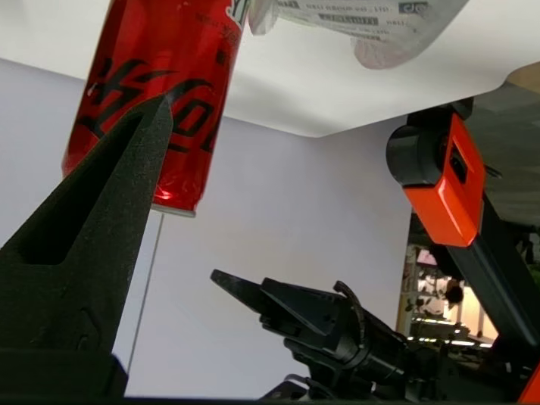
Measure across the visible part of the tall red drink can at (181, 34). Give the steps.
Real size ≈ 5.2 cm
Opposite edges: (107, 13), (236, 50)
Apparent size = √((236 - 107)² + (50 - 13)²) = 134 px
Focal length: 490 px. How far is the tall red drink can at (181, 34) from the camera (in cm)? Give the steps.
Distance from the camera = focal length × real size / apparent size = 490 × 5.2 / 134 = 19.0 cm
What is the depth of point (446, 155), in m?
0.55
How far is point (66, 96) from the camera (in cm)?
66.0
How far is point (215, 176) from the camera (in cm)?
73.4
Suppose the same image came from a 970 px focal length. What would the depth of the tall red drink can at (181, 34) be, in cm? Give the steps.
Distance from the camera = focal length × real size / apparent size = 970 × 5.2 / 134 = 37.6 cm
